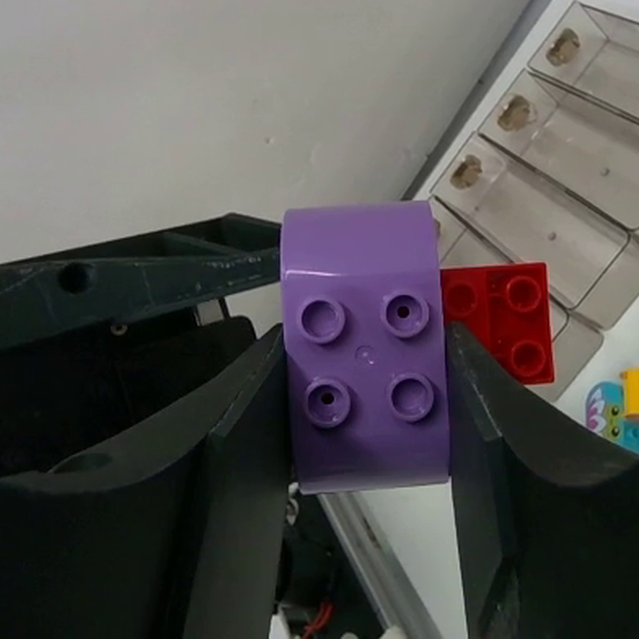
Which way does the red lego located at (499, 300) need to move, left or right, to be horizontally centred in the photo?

left

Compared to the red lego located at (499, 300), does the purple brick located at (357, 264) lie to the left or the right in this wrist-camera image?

left

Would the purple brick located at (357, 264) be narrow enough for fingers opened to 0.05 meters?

yep

